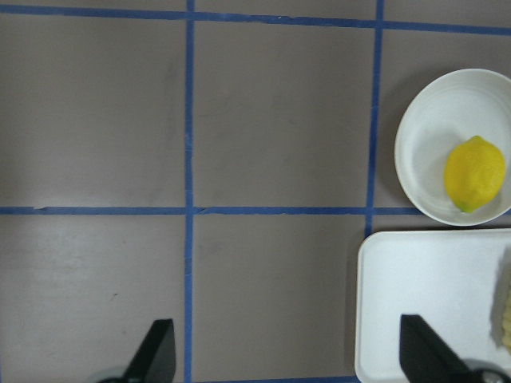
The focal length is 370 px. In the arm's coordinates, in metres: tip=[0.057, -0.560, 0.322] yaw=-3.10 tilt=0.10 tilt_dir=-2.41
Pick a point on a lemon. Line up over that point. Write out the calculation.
Lemon: pixel (474, 171)
Going straight down, the gripper lands at: (247, 224)
Offset right in the picture: about 0.271 m
Offset up in the picture: about 0.062 m
Picture right, in the arm's axes = (cos(yaw), sin(yaw)) = (cos(-3.10), sin(-3.10)) = (-0.999, -0.042)
Picture up, in the arm's axes = (-sin(yaw), cos(yaw)) = (0.042, -0.999)
Move = offset right * picture right + offset up * picture up = 0.271 * (-0.999, -0.042) + 0.062 * (0.042, -0.999) = (-0.268, -0.073) m
Goal = tip + move = (0.057, -0.560) + (-0.268, -0.073) = (-0.211, -0.633) m
Length of the move = sqrt((-0.268)^2 + (-0.073)^2) = 0.278 m
Lined up to begin with (within 0.02 m)? 0.278 >= 0.02, so no
